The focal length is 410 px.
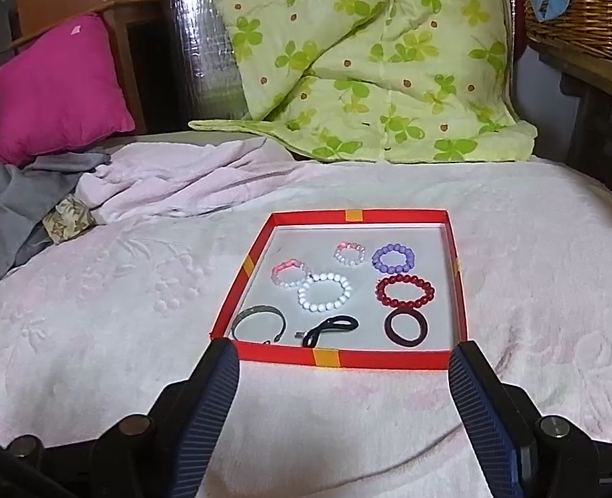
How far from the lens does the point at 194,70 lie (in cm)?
115.5

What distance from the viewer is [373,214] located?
1.960 ft

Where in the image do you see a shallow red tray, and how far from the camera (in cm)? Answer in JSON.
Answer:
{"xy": [333, 357], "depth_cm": 39.5}

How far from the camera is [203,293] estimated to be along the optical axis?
1.764ft

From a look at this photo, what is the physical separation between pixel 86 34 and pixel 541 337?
3.738 ft

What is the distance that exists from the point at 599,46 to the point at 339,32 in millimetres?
630

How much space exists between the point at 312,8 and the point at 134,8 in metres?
0.521

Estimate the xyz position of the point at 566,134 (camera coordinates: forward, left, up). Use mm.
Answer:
(1059, -811, 359)

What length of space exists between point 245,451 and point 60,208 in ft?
2.244

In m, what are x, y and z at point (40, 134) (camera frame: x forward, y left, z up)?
(0.801, 0.639, 0.263)

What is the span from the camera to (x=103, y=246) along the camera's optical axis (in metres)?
0.687

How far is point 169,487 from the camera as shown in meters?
0.067

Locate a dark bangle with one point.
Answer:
(405, 327)

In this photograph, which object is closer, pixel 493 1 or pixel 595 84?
pixel 595 84

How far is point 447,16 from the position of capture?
902 millimetres

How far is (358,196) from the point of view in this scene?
71.5cm

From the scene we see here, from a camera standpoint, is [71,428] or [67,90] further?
[67,90]

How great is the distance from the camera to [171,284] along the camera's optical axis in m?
0.558

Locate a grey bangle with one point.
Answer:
(255,323)

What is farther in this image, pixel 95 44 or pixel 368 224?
pixel 95 44
